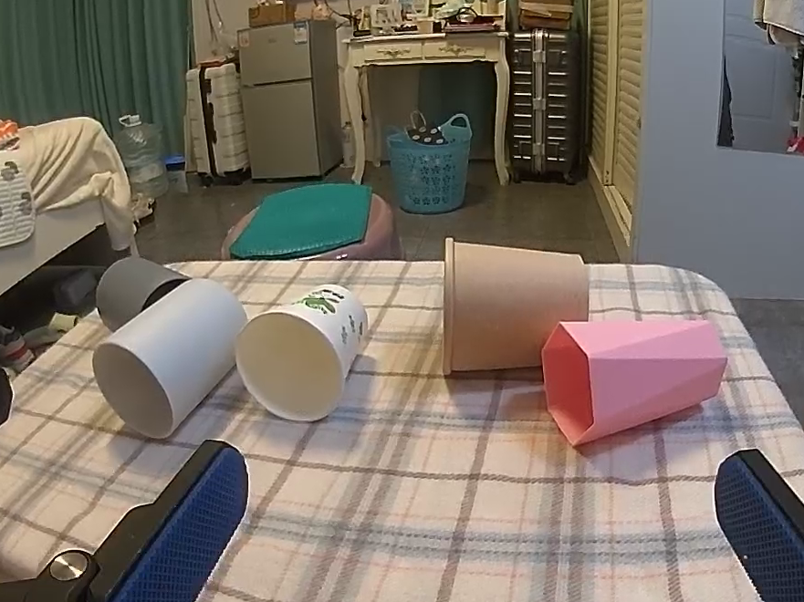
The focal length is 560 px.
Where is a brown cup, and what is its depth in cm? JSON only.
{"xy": [507, 300], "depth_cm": 33.0}
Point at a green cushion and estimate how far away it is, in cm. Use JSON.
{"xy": [314, 218], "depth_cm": 79.0}
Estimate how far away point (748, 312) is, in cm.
147.4
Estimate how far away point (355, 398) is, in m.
0.347
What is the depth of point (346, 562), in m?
0.231
